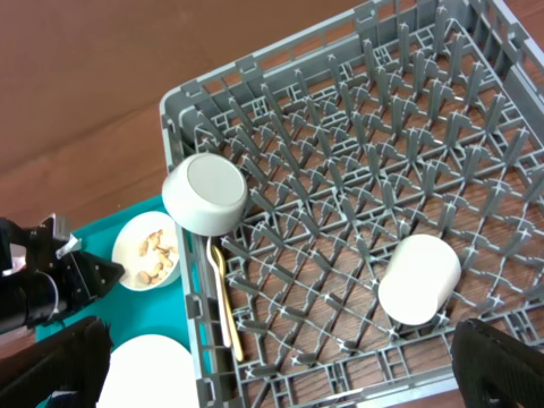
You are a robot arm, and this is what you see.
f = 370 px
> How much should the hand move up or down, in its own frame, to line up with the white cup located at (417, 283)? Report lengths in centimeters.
down 14.4
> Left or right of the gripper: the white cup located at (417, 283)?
right
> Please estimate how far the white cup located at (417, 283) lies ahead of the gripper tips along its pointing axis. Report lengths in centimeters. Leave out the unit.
21.4
